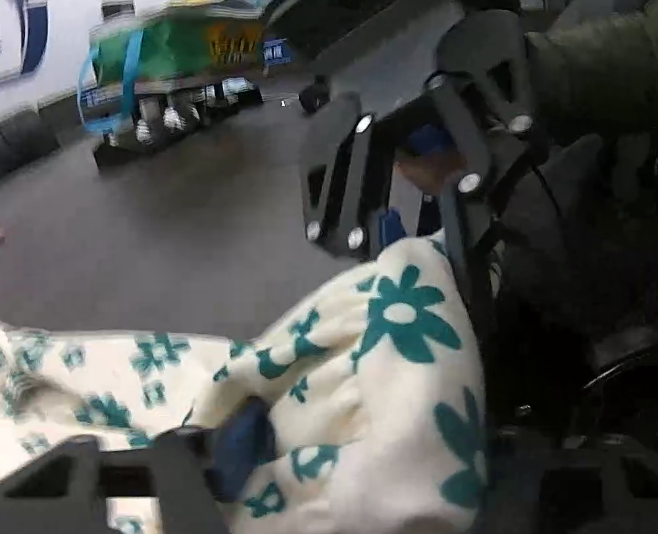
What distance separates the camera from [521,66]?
6.06 inches

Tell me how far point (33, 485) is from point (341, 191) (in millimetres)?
158

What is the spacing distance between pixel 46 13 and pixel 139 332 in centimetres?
381.4

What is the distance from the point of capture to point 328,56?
234mm

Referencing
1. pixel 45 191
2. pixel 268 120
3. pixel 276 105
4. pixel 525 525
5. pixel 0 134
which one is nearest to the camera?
pixel 525 525

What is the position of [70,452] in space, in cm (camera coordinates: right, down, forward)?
(-5.4, 3.7, 8.5)

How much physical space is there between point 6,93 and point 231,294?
3383mm

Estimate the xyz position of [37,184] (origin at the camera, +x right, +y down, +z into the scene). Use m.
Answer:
(-0.645, -0.189, 0.932)

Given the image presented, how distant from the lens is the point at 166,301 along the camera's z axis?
0.334 metres

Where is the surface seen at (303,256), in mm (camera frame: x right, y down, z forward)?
(-19, -7, 357)

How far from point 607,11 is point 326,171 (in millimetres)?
550

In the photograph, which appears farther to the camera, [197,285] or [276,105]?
[276,105]

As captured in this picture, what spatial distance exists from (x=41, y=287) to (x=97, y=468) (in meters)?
0.397

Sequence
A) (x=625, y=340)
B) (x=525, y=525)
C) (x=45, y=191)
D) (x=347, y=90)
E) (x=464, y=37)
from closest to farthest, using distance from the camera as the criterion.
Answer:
(x=525, y=525) → (x=464, y=37) → (x=347, y=90) → (x=625, y=340) → (x=45, y=191)

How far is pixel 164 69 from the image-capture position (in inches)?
31.44

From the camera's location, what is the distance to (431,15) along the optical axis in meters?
0.204

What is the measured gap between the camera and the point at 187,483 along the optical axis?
0.080m

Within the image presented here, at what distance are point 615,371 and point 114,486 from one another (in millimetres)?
440

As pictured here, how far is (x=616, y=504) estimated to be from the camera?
0.063 meters

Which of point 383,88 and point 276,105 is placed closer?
point 383,88

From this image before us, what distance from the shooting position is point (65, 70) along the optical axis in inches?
124.19

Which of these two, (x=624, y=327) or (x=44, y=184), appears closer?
(x=624, y=327)

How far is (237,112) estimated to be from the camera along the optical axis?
45.71 inches
